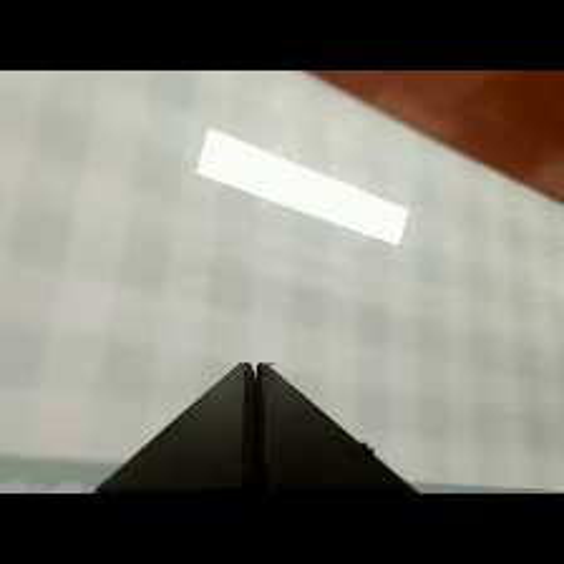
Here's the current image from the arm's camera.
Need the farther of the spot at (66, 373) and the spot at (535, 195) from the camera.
the spot at (535, 195)
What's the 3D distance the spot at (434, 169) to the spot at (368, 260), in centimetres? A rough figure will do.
around 16 cm
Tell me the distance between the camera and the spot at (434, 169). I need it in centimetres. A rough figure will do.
around 66 cm
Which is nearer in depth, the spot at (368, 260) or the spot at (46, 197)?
the spot at (46, 197)
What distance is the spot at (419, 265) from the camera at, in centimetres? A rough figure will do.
around 61 cm
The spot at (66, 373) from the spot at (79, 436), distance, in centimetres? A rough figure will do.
around 4 cm
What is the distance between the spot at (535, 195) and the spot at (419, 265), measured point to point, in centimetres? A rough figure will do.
around 26 cm
